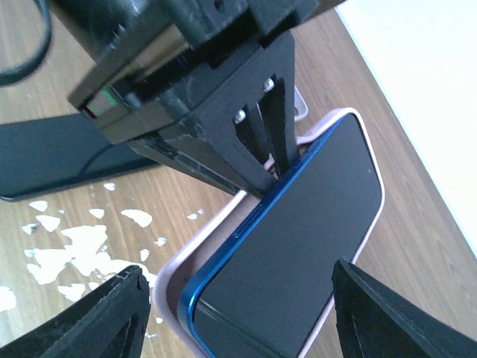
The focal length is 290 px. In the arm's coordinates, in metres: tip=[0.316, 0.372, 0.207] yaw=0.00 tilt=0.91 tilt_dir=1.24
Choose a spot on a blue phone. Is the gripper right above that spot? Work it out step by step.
Blue phone: pixel (258, 296)
Where the gripper would land: (235, 281)
Gap right in the image ~ 0.012 m
Gap up in the image ~ -0.005 m
Image right, in the arm's axes = (cos(yaw), sin(yaw)) = (cos(0.00), sin(0.00)) = (1.000, 0.000)
Image up, in the arm's axes = (-sin(yaw), cos(yaw)) = (0.000, 1.000)
Move = gap right * image right + gap up * image up = 0.012 * (1.000, 0.000) + (-0.005) * (0.000, 1.000) = (0.012, -0.005) m
New position = tip + move = (0.316, 0.372) + (0.012, -0.005) = (0.328, 0.367) m
Length of the move = sqrt(0.012**2 + (-0.005)**2) = 0.013 m
Lined up (within 0.02 m)? 0.013 < 0.02, so yes
